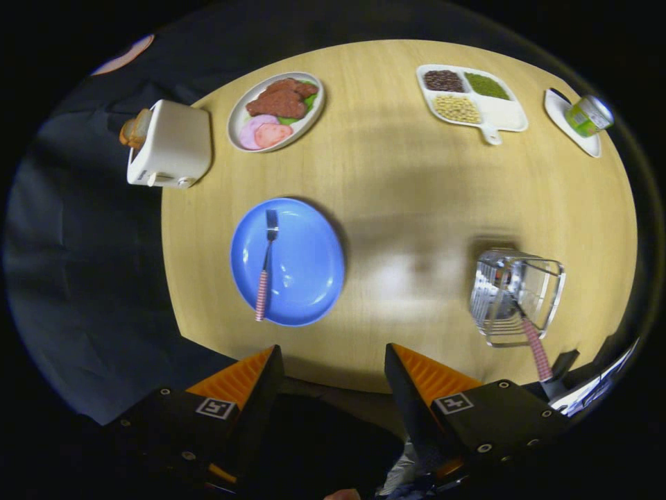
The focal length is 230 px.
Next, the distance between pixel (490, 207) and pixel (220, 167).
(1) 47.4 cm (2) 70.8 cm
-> 1
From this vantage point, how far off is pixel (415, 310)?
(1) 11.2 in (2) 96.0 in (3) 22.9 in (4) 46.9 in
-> 1
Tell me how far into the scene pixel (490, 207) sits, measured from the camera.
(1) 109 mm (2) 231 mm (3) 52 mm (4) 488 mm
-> 2
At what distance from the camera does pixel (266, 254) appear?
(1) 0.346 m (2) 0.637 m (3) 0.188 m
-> 1
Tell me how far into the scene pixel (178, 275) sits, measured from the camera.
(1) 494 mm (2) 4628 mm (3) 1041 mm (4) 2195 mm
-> 1
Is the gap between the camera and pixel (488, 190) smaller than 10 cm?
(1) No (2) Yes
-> 1
